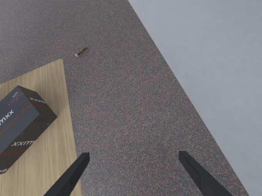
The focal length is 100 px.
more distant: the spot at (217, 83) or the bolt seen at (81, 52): the spot at (217, 83)
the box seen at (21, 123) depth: 17.5cm
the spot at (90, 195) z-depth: 15.9cm
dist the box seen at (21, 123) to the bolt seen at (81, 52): 19.0cm
